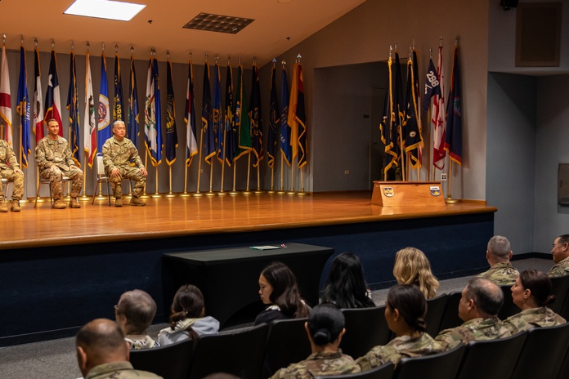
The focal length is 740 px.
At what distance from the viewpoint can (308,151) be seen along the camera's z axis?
13.2m

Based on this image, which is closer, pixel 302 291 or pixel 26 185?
pixel 302 291

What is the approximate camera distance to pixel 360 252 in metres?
8.10

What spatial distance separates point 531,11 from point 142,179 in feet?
18.6

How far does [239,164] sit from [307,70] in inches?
89.4

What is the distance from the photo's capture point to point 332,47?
12.5 meters

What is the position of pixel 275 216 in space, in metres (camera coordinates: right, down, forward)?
(-0.11, 0.31, 8.21)

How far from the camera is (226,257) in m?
6.18

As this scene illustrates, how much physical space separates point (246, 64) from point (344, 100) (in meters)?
1.91

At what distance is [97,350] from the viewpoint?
2.25 m

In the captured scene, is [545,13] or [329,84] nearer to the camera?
[545,13]

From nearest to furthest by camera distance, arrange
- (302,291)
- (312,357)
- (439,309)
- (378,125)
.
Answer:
(312,357) < (439,309) < (302,291) < (378,125)

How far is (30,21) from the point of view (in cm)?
1042

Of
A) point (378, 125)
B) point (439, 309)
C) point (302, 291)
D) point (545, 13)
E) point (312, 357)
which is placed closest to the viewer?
point (312, 357)

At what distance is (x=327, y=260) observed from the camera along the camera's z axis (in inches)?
298

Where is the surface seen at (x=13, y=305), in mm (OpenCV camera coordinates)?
(-2091, 892, 5547)

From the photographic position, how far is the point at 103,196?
1187 cm

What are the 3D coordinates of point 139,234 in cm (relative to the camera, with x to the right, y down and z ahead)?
(-125, 39, 626)

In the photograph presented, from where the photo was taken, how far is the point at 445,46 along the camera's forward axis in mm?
10665

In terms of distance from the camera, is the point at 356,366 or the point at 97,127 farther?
the point at 97,127

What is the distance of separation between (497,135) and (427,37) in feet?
5.82

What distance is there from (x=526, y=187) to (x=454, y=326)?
6.80 meters

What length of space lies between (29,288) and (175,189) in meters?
7.50
